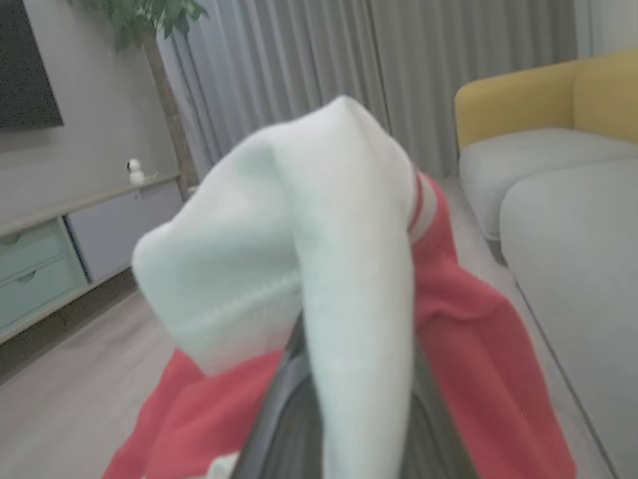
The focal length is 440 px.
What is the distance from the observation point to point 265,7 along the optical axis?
339.6cm

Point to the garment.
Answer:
(475, 362)

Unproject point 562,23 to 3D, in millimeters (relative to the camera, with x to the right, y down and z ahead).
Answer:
(1705, -1513, 2982)

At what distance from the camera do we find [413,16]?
317.4 centimetres

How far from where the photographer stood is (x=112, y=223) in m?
2.171

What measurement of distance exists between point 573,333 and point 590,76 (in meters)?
1.866

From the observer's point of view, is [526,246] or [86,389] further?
[86,389]

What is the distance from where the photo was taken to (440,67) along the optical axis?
323.2cm

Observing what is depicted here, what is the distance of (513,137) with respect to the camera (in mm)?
2182

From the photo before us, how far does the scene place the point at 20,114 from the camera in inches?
82.59

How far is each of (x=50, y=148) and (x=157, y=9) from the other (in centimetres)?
109.9

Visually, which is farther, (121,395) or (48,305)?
(48,305)

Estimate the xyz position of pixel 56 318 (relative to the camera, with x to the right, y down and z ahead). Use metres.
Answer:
(-1.250, 0.378, 2.150)

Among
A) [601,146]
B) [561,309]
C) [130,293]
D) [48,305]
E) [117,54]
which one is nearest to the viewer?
[561,309]

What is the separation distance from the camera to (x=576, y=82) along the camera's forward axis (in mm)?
2246

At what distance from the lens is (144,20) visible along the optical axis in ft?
9.448

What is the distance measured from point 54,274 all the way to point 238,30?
2453mm

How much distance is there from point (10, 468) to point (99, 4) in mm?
2609
